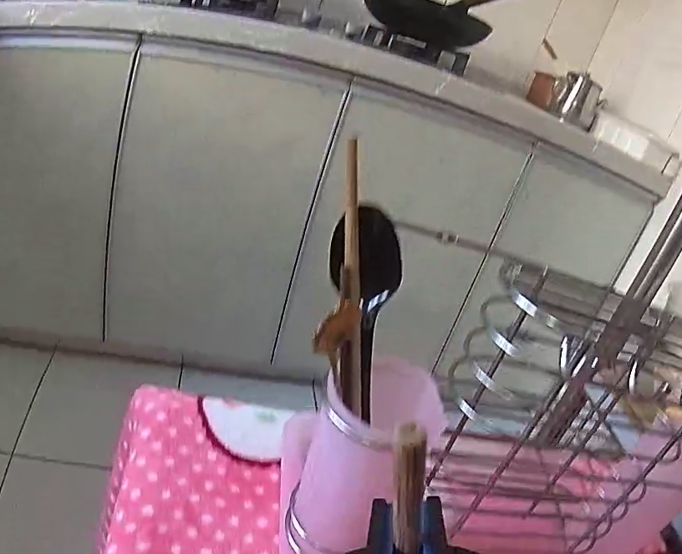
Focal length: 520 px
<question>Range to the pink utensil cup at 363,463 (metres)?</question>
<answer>0.231 m</answer>
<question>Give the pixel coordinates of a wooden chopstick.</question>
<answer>410,467</answer>
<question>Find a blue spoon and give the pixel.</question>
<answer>I don't see a blue spoon.</answer>
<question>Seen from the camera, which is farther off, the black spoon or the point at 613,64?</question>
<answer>the point at 613,64</answer>
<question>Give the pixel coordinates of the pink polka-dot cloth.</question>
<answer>179,538</answer>
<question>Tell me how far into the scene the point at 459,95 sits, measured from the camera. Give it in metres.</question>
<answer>0.931 m</answer>
